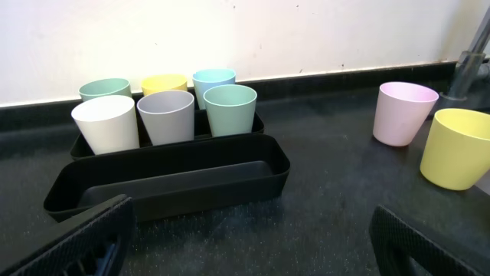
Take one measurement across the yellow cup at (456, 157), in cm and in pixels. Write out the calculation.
Actual span ≈ 10.6 cm
Edges: (450, 189), (466, 110)
Apparent span = √((466 − 450)² + (189 − 110)²) = 81 px
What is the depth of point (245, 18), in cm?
47.7
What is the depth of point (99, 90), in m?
0.424
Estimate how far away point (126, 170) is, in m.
0.331
